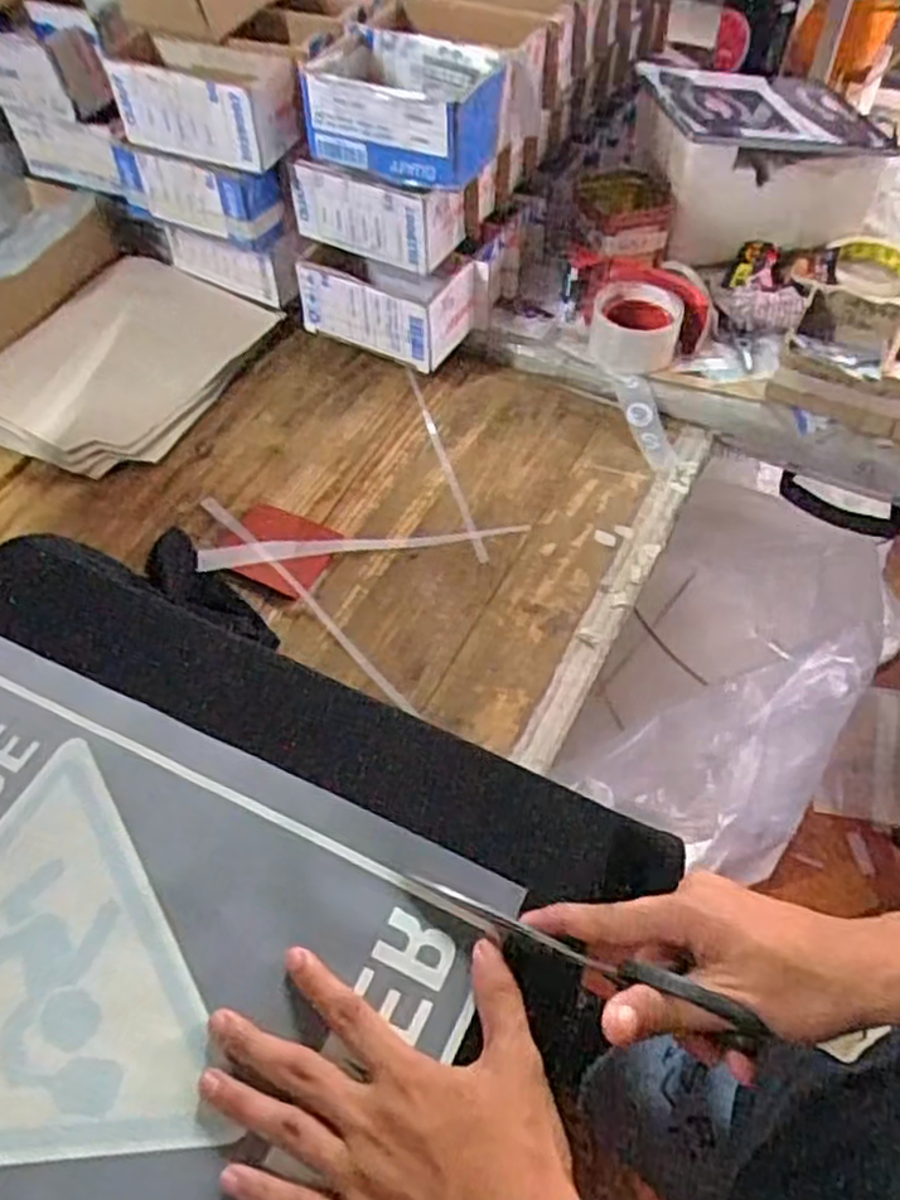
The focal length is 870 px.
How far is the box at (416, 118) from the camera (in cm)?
75.7
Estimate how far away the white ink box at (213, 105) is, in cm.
80.2
